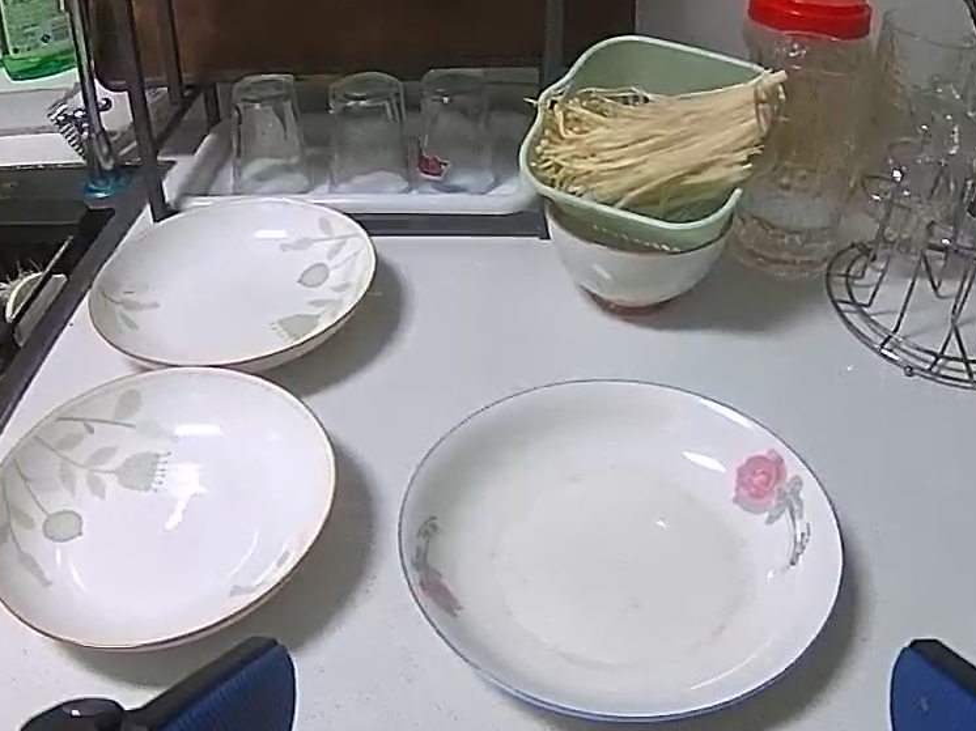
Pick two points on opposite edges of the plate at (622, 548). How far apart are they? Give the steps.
True size ≈ 20.1 cm
Opposite edges: (402, 551), (841, 551)
Size in pixels = 841 - 402 = 439 px
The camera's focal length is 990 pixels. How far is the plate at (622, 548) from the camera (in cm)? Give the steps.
Distance from the camera = focal length * true size / size in pixels = 990 * 20.1 / 439 = 45.3 cm
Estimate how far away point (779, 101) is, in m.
0.55
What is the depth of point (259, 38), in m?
0.66
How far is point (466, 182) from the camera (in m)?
0.71
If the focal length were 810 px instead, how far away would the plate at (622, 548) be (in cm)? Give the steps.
Distance from the camera = focal length * true size / size in pixels = 810 * 20.1 / 439 = 37.1 cm
